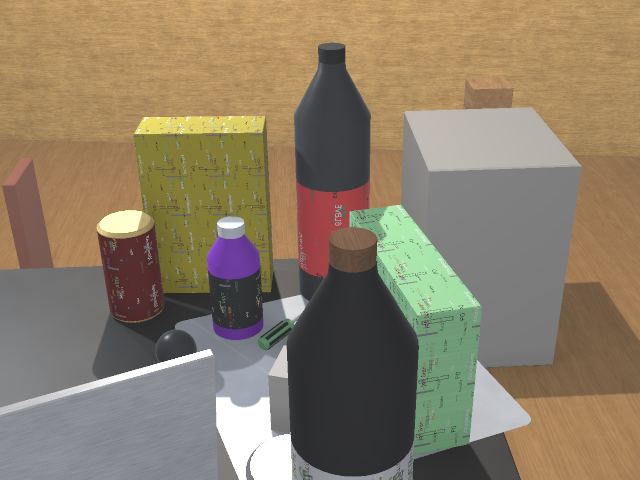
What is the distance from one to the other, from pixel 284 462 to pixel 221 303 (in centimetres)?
25.4

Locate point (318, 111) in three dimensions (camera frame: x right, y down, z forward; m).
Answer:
(-0.002, -0.141, 0.905)

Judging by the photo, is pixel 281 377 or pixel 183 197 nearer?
pixel 281 377

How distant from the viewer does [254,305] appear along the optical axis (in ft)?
3.092

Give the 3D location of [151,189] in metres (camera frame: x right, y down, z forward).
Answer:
(-0.200, -0.060, 0.976)

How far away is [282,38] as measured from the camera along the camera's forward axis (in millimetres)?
3736

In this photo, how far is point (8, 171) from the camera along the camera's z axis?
148.53 inches

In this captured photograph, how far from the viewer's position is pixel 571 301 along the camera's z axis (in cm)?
273.5

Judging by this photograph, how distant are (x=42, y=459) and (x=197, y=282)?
497mm

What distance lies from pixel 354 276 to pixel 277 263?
0.608m

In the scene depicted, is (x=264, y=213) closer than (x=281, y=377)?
No

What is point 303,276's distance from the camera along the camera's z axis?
1017mm

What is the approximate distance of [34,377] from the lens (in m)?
0.897

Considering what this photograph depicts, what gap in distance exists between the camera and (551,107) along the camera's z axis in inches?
147.64

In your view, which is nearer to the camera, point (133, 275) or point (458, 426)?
point (458, 426)

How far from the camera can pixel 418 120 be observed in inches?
95.90

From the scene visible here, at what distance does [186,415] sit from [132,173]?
326.1 cm

